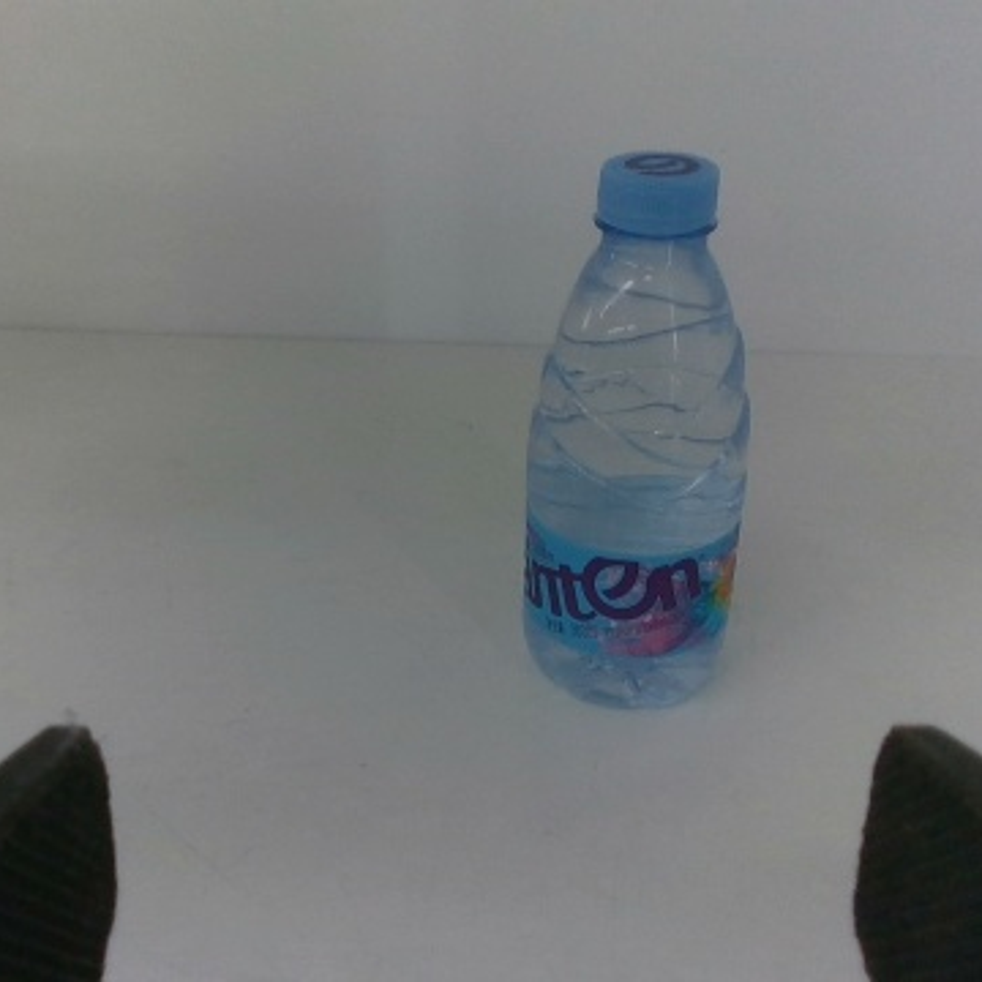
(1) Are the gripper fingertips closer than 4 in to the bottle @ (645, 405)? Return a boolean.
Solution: False
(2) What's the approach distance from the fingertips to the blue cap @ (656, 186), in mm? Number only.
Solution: 222
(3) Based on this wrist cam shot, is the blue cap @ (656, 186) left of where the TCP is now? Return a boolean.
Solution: False
